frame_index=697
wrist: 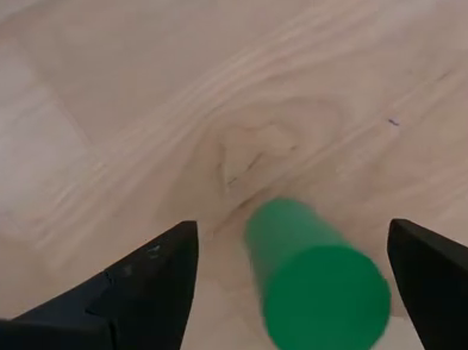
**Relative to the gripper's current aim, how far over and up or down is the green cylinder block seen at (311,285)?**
Right 3 millimeters / down 0 millimeters.

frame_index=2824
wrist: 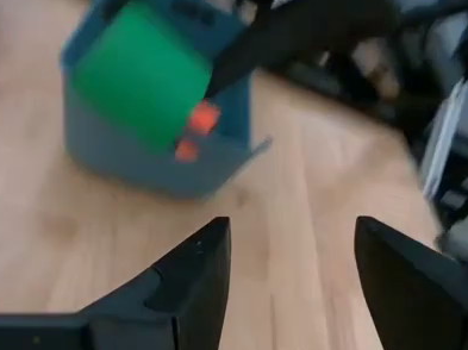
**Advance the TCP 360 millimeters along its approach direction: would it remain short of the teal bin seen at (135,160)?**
No.

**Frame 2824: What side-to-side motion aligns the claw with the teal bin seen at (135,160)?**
Left 90 millimeters.

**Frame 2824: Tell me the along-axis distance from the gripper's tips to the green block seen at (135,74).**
9 millimeters.

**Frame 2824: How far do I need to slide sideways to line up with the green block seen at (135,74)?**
Left 42 millimeters.

